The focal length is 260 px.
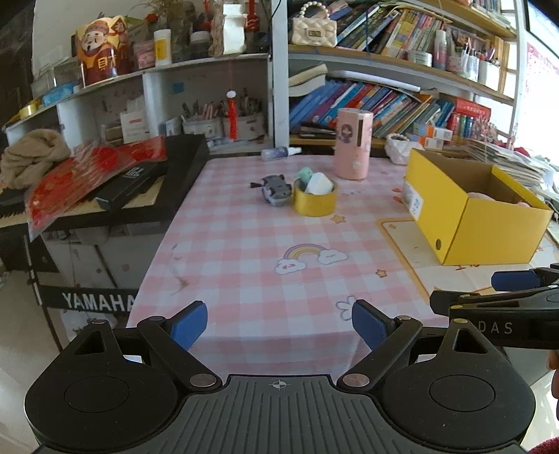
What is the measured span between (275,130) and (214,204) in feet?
1.09

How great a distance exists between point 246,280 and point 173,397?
0.901 ft

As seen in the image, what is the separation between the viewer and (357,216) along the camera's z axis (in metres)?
0.45

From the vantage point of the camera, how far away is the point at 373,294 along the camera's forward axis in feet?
0.99

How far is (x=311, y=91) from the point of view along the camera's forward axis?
2.278ft

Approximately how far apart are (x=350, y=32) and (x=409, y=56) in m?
0.20

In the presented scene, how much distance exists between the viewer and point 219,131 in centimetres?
82.4

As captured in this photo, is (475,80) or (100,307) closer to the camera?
(475,80)

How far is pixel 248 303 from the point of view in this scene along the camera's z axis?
29.4cm

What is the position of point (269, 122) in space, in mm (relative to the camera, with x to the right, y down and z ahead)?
(-33, -360, 737)

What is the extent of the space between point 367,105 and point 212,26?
53.6 centimetres

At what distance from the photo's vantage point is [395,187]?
22.24 inches

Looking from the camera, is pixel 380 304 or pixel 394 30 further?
pixel 394 30

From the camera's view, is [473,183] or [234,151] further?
[234,151]

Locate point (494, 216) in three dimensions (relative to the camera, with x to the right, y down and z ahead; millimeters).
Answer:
(306, -35, 280)

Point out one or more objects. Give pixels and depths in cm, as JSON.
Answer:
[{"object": "grey toy", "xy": [274, 190], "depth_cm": 44.9}, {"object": "yellow tape roll", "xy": [315, 202], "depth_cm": 43.5}, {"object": "pink checked tablecloth", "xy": [245, 251], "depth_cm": 37.1}]

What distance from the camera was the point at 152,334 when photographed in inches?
3.17

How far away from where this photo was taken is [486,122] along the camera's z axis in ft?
2.31
